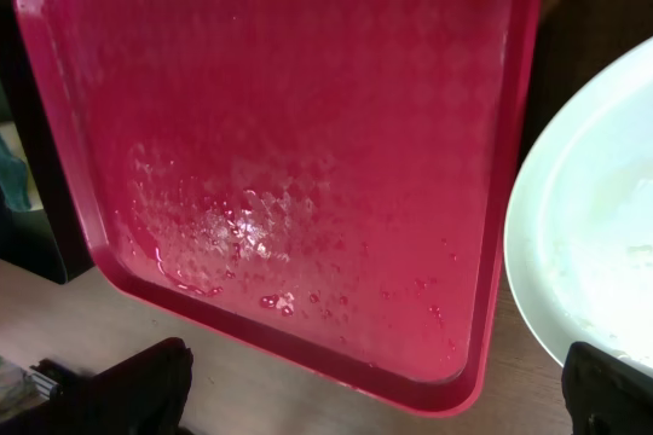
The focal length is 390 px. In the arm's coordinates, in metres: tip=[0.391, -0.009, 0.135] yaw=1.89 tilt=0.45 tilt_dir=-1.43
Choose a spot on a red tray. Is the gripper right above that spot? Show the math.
Red tray: pixel (288, 131)
Going straight down, the gripper lands at: (488, 201)
Gap right in the image ≈ -0.135 m
Gap up in the image ≈ 0.029 m
Image right, in the arm's axes = (cos(yaw), sin(yaw)) = (cos(1.89), sin(1.89)) = (-0.314, 0.949)
Image up, in the arm's axes = (-sin(yaw), cos(yaw)) = (-0.949, -0.314)
Move = gap right × image right + gap up × image up = -0.135 × (-0.314, 0.949) + 0.029 × (-0.949, -0.314) = (0.015, -0.137) m
Goal = tip + move = (0.391, -0.009) + (0.015, -0.137) = (0.406, -0.146) m
Distance to move = √(0.015² + (-0.137)²) = 0.138 m
Lined up (within 0.02 m)? 0.138 ≥ 0.02, so no
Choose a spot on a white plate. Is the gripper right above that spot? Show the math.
White plate: pixel (635, 225)
Going straight down, the gripper lands at: (488, 201)
Gap right in the image ≈ 0.069 m
Gap up in the image ≈ -0.001 m
Image right, in the arm's axes = (cos(yaw), sin(yaw)) = (cos(1.89), sin(1.89)) = (-0.314, 0.949)
Image up, in the arm's axes = (-sin(yaw), cos(yaw)) = (-0.949, -0.314)
Move = gap right × image right + gap up × image up = 0.069 × (-0.314, 0.949) + (-0.001) × (-0.949, -0.314) = (-0.021, 0.066) m
Goal = tip + move = (0.391, -0.009) + (-0.021, 0.066) = (0.370, 0.057) m
Distance to move = √((-0.021)² + 0.066²) = 0.069 m
Lined up (within 0.02 m)? 0.069 ≥ 0.02, so no
